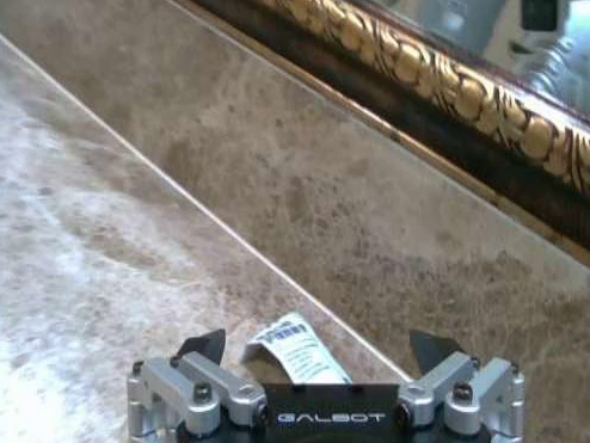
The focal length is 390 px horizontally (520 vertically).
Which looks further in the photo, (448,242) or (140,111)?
(140,111)

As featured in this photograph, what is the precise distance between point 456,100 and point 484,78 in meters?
0.017

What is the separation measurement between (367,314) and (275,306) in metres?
0.073

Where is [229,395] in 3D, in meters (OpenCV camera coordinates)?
(-0.021, 0.041, 0.124)

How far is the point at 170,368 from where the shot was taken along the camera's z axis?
143 mm

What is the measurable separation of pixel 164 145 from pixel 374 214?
0.691ft

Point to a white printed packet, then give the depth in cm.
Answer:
(293, 345), 25.5 cm

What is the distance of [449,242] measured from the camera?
25.9 cm

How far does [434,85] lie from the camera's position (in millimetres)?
232

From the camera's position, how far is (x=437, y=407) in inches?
5.01

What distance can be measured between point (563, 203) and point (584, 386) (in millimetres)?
90

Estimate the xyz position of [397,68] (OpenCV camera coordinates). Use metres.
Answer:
(0.064, -0.072, 0.240)

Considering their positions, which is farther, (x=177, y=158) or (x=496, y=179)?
(x=177, y=158)

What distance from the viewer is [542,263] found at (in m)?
0.234

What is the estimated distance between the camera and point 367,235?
28.7 cm

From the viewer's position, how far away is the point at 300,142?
29.8 centimetres

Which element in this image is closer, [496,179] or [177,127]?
[496,179]

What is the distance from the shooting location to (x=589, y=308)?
22.7 centimetres
